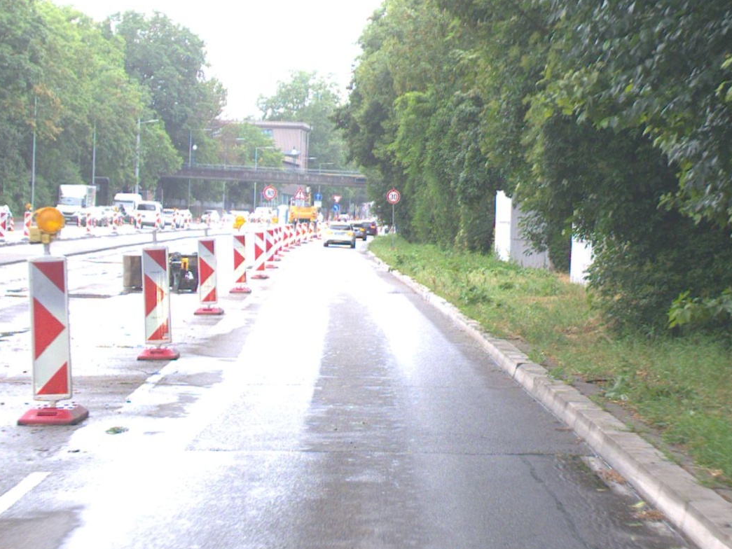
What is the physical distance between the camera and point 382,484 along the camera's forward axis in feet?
46.7

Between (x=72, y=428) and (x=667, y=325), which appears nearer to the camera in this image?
(x=72, y=428)

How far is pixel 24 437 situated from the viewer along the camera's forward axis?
16.8 metres

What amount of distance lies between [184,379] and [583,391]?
4.25 m

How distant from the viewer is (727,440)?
48.3 feet

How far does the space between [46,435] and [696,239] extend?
1059 centimetres

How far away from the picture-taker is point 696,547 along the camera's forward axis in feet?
37.7

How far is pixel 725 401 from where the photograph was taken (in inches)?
724

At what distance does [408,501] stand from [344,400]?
7.07m

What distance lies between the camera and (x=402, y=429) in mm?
18242

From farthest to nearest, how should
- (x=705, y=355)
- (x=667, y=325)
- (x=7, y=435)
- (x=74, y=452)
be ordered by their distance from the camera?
1. (x=667, y=325)
2. (x=705, y=355)
3. (x=7, y=435)
4. (x=74, y=452)

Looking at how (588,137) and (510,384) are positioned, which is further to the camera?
(588,137)

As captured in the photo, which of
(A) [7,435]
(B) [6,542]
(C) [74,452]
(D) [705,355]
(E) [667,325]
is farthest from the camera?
(E) [667,325]

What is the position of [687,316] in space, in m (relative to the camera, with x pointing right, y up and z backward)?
(3.53, -0.46, -26.33)

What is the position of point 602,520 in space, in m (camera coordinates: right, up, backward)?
(1.23, -1.27, -12.46)

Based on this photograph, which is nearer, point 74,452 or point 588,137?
point 74,452

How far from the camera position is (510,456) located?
16.0 metres

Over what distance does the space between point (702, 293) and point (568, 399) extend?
4.06 metres

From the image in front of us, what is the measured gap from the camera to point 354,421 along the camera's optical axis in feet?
61.2

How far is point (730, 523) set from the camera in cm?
1124

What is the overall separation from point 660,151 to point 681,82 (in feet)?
20.2

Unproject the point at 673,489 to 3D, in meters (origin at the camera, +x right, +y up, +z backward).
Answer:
(1.69, -1.17, -13.19)

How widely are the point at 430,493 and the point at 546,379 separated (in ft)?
29.9
